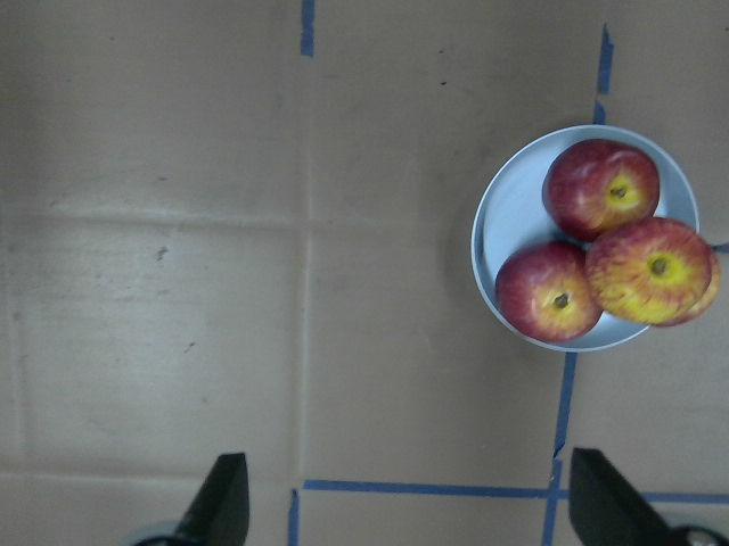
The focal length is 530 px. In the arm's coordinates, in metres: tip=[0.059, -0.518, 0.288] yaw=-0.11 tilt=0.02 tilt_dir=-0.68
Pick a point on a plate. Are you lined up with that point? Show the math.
Plate: at (513, 221)
Where the gripper would land: (377, 303)
Gap right in the picture ≈ 0.111 m
Gap up in the picture ≈ 0.067 m
Picture right, in the arm's axes = (cos(yaw), sin(yaw)) = (cos(-0.11), sin(-0.11)) = (0.994, -0.110)
Picture up, in the arm's axes = (-sin(yaw), cos(yaw)) = (0.110, 0.994)
Move = gap right * picture right + gap up * picture up = 0.111 * (0.994, -0.110) + 0.067 * (0.110, 0.994) = (0.118, 0.054) m
Goal = tip + move = (0.059, -0.518) + (0.118, 0.054) = (0.177, -0.464) m
Length of the move = sqrt(0.118^2 + 0.054^2) = 0.130 m
Lined up (within 0.02 m)? 0.130 >= 0.02, so no
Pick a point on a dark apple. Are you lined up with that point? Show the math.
Dark apple: at (600, 187)
Where the gripper would land: (377, 303)
Gap right in the picture ≈ 0.153 m
Gap up in the picture ≈ 0.089 m
Picture right, in the arm's axes = (cos(yaw), sin(yaw)) = (cos(-0.11), sin(-0.11)) = (0.994, -0.110)
Picture up, in the arm's axes = (-sin(yaw), cos(yaw)) = (0.110, 0.994)
Move = gap right * picture right + gap up * picture up = 0.153 * (0.994, -0.110) + 0.089 * (0.110, 0.994) = (0.162, 0.072) m
Goal = tip + move = (0.059, -0.518) + (0.162, 0.072) = (0.221, -0.446) m
Length of the move = sqrt(0.162^2 + 0.072^2) = 0.177 m
Lined up (within 0.02 m)? 0.177 >= 0.02, so no
